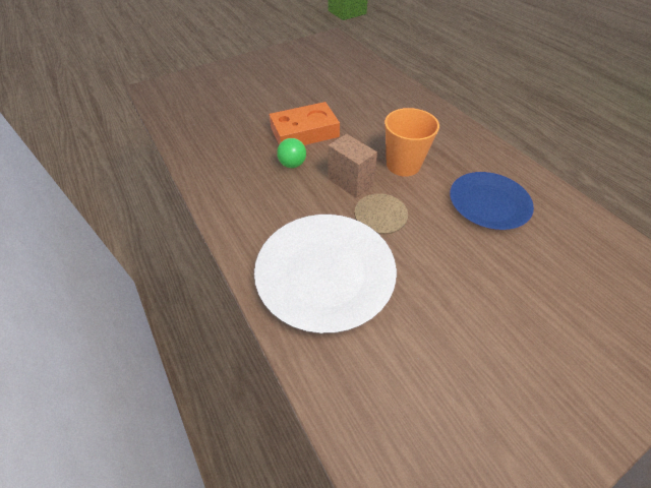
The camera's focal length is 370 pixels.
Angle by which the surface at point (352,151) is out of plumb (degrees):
89 deg
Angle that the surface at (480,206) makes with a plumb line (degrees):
90 deg
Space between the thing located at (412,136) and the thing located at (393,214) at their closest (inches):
2.2 inches
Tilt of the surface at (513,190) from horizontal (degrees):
22 deg
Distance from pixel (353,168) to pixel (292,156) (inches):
4.7 inches
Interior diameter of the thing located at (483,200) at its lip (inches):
4.9 inches
